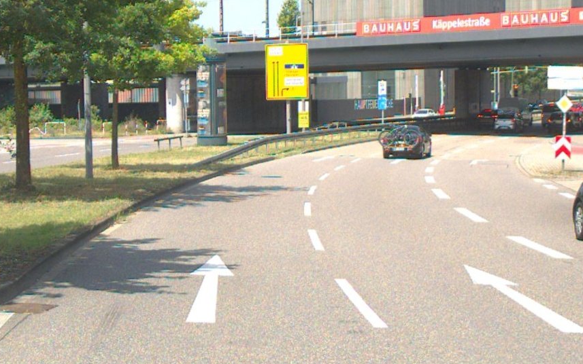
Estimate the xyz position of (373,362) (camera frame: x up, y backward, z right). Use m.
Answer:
(-1.22, -7.90, 0.58)

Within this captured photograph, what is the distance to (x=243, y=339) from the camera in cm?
850

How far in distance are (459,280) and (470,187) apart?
18501 millimetres

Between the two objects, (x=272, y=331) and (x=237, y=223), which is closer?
(x=272, y=331)

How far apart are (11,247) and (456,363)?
7022 mm

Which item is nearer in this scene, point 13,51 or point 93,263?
point 93,263

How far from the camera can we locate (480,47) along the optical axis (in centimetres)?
7696

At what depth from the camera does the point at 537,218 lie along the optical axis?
22018 mm

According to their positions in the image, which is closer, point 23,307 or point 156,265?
point 23,307

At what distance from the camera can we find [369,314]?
9888 mm

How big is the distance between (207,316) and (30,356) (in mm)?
2173

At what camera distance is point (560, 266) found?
14172 mm

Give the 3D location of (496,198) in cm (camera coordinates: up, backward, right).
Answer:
(-38, -2697, 491)

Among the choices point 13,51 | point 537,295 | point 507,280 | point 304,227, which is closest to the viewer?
point 537,295

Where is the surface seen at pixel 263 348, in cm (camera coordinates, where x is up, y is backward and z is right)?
(-118, -820, -21)

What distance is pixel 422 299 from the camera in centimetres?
1094

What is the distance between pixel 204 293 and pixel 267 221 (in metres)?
8.83

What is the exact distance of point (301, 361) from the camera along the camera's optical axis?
7.96 metres

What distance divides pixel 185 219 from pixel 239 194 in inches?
276

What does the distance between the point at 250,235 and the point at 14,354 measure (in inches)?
368

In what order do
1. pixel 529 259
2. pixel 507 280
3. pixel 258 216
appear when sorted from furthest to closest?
pixel 258 216
pixel 529 259
pixel 507 280

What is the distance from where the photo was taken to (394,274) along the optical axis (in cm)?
1290

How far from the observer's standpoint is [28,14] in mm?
21008
